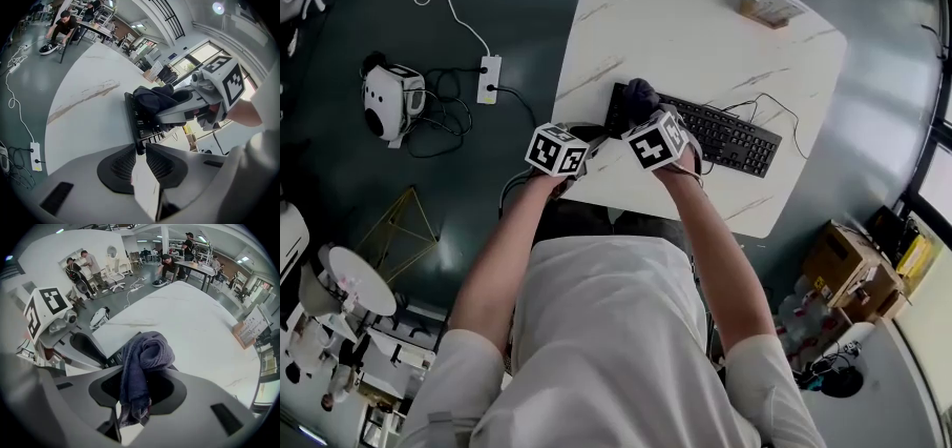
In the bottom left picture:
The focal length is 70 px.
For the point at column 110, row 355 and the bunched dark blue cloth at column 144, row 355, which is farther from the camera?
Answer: point at column 110, row 355
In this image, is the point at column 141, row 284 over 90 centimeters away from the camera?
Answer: Yes.
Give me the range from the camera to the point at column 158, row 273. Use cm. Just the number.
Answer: 208.1
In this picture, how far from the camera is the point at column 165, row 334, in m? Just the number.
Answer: 0.161
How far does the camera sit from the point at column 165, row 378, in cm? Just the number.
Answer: 8.1
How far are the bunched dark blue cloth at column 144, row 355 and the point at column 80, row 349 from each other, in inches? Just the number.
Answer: 5.0
